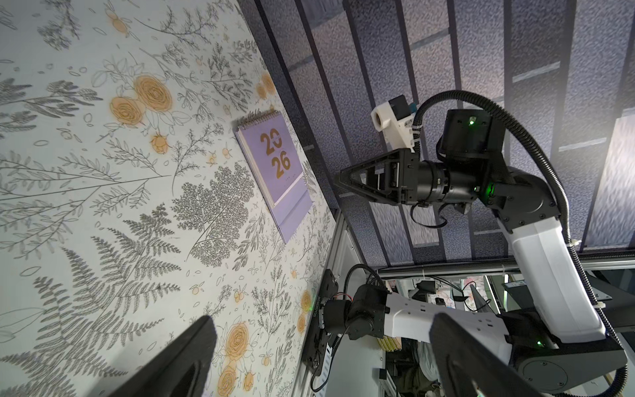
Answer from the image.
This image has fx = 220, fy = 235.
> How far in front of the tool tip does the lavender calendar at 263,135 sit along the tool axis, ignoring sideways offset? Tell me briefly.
Approximately 0.349 metres.
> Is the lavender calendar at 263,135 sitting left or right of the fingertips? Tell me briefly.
My answer: left.
